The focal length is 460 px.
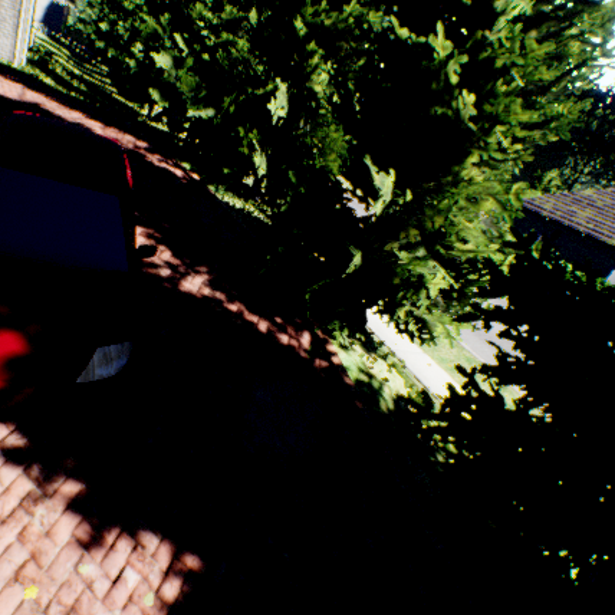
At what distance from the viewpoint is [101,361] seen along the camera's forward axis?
408 cm

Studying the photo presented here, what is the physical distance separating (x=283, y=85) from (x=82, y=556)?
33.4 ft

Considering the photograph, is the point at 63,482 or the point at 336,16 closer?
the point at 63,482

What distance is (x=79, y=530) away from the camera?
11.7ft

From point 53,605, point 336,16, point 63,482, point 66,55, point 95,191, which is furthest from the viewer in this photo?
point 66,55

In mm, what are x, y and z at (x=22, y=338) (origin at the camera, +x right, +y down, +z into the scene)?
(-2420, 260, 3637)

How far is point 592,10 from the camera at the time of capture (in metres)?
6.79

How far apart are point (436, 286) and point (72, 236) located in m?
4.74

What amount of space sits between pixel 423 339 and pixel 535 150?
260 feet

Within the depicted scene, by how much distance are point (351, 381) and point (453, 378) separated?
4352 millimetres

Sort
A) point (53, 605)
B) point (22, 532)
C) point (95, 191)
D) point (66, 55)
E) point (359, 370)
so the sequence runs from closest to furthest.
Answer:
point (53, 605)
point (22, 532)
point (95, 191)
point (359, 370)
point (66, 55)

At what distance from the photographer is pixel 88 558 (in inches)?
136

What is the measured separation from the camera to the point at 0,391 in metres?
3.54

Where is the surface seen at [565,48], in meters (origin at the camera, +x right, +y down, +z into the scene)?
(3.64, -3.72, 7.03)

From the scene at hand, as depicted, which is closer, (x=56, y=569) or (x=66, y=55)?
(x=56, y=569)

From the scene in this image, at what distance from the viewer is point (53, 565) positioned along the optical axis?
3298mm

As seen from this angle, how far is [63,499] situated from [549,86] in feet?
26.6

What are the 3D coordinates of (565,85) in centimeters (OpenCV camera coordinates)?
(378, -331, 731)

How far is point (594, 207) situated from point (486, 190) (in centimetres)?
2376

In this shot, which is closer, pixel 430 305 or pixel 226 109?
pixel 430 305

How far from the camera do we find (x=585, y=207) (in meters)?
27.4

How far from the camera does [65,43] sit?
4155 centimetres

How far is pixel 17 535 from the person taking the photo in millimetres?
3317
